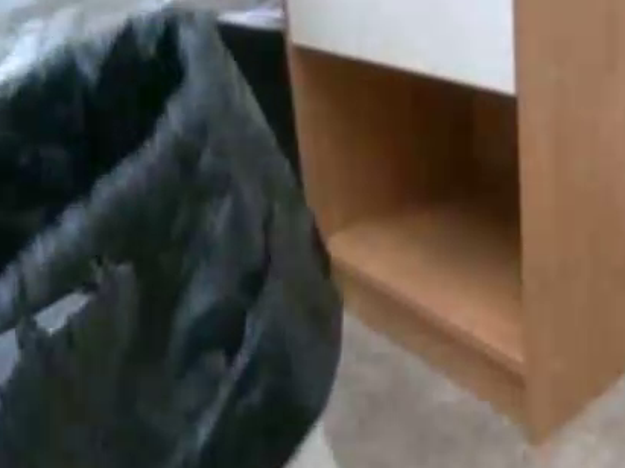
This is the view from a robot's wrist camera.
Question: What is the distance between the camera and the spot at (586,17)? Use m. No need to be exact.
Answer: Depth: 0.68 m.

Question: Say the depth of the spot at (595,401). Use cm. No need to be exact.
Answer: About 79 cm from the camera.

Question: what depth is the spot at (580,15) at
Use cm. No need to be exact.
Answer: Close to 67 cm.

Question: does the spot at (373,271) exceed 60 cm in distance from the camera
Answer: Yes

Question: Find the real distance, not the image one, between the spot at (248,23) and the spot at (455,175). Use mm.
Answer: About 369 mm, straight-line.

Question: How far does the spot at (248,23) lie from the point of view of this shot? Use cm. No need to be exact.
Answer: The depth is 100 cm.

